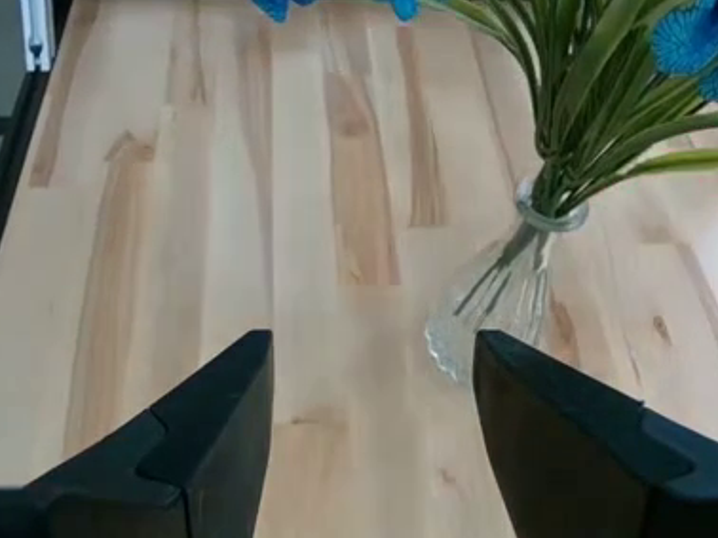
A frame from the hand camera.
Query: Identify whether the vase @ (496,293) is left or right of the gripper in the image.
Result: Right
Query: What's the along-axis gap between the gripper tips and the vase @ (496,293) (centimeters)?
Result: ~21.2 centimeters
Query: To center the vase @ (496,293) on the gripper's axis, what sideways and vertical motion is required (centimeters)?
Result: 8.0 centimeters to the right, 8.1 centimeters down
